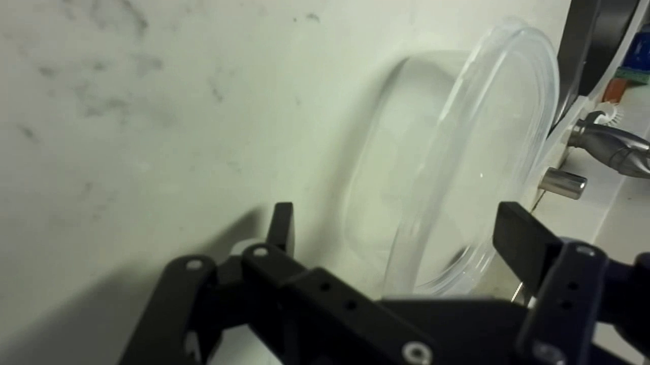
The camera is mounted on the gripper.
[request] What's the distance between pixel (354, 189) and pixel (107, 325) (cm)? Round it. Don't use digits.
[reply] thirteen centimetres
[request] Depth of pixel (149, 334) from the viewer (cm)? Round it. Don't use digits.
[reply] eight centimetres
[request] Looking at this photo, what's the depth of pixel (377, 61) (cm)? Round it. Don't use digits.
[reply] nineteen centimetres
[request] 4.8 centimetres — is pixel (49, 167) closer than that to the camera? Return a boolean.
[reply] false
